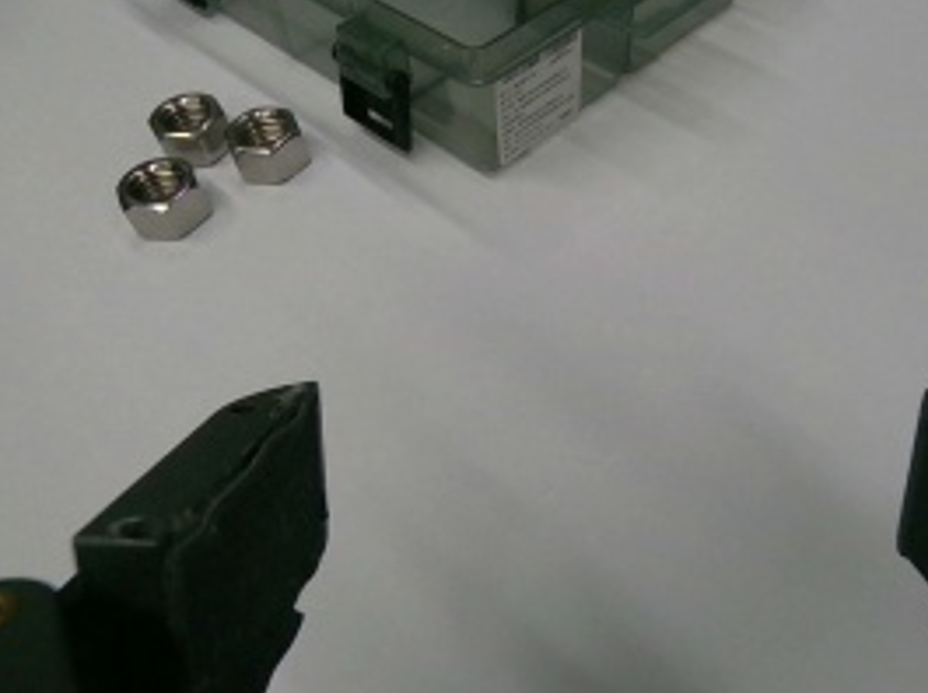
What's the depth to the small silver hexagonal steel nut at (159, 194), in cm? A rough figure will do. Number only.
22
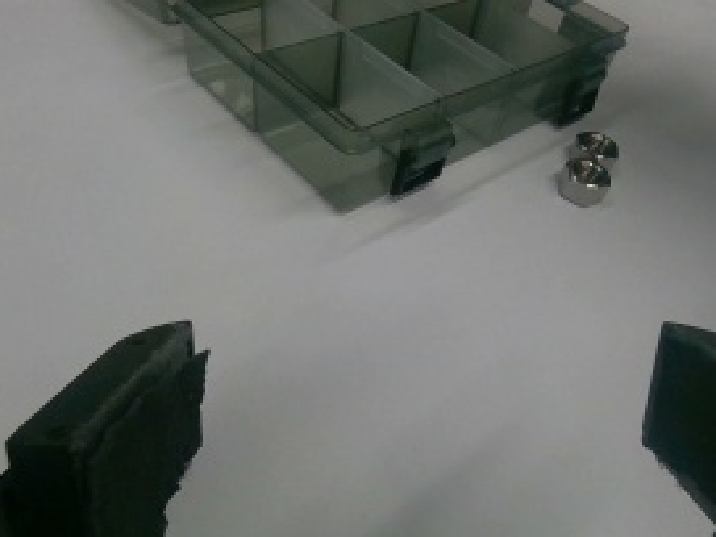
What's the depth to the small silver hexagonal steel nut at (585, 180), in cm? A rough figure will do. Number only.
27
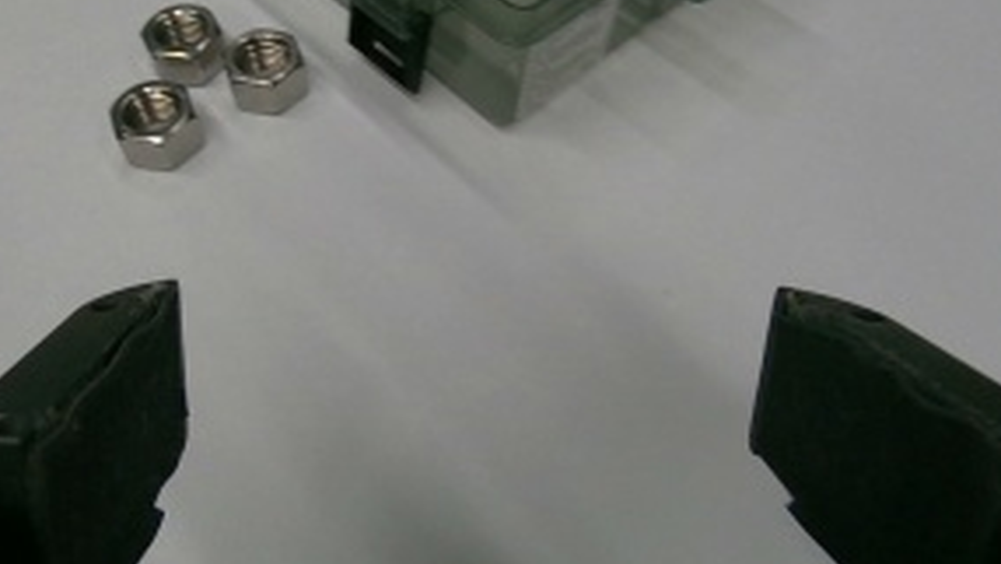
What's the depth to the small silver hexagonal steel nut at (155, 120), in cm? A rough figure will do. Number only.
21
